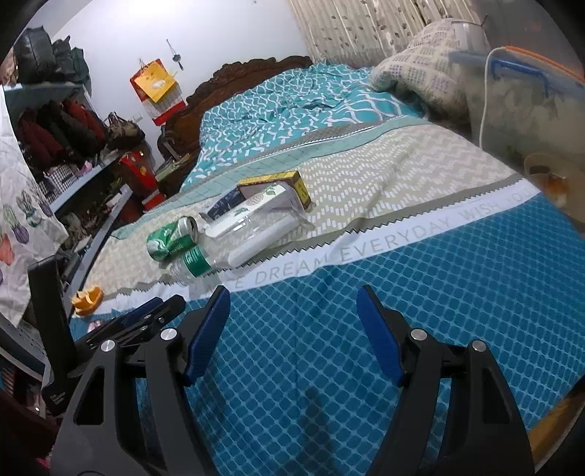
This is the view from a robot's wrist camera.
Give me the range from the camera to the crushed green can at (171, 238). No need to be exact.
363 millimetres
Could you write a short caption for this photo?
A black gripper hovers over a bed with a small pile of crumpled containers and packaging on its patterned cover.
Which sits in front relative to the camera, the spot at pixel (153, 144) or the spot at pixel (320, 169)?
the spot at pixel (320, 169)
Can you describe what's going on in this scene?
A black gripper is held over a bed covered with a blue, white and beige patterned sheet, where a crushed green can, a clear plastic item and some small packaging lie in a pile. Behind them are a bunched-up turquoise and white cloth, a pillow and a dark wooden headboard. Cluttered shelves stand on the left, and a translucent plastic bin sits on the right.
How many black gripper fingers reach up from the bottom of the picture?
Two black gripper fingers reach up from the bottom.
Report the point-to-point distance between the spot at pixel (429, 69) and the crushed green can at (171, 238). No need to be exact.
788 millimetres
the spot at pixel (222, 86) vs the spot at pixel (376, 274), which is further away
the spot at pixel (222, 86)
